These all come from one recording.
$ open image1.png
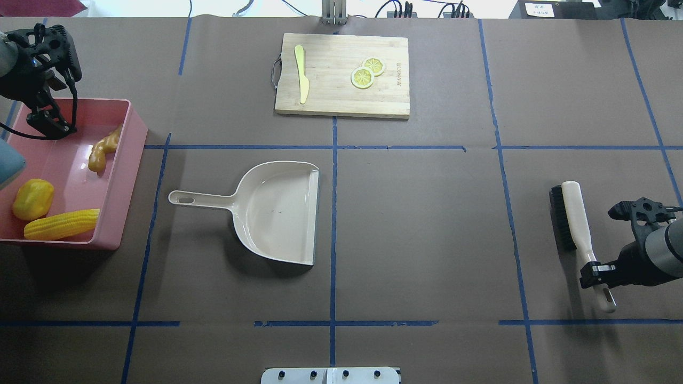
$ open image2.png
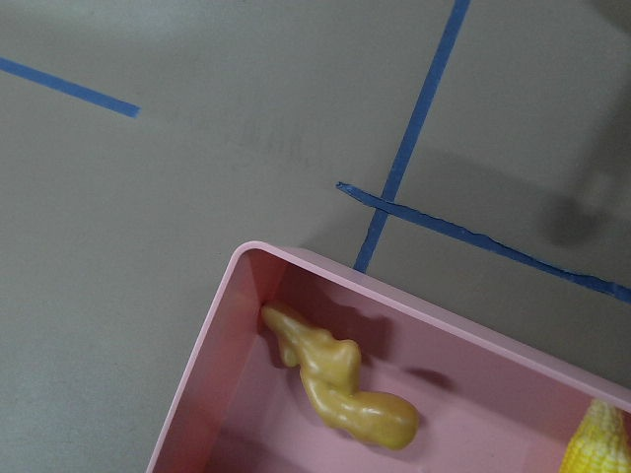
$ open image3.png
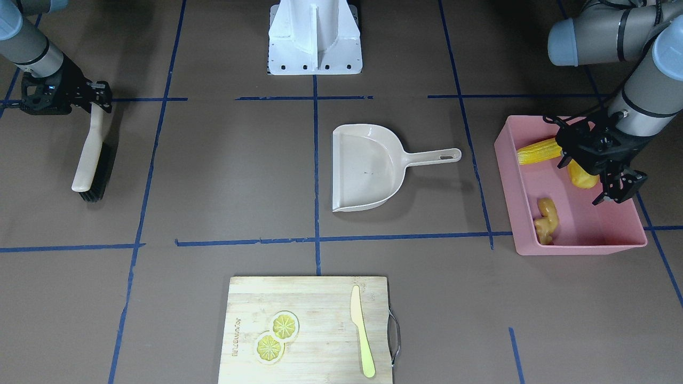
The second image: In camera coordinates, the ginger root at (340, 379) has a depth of 303 mm.
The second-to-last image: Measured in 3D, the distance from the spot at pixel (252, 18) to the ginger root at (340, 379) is 268 mm.
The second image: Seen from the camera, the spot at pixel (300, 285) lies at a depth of 334 mm.
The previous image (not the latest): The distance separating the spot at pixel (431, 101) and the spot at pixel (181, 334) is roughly 255 mm.
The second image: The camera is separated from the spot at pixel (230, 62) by 344 mm.
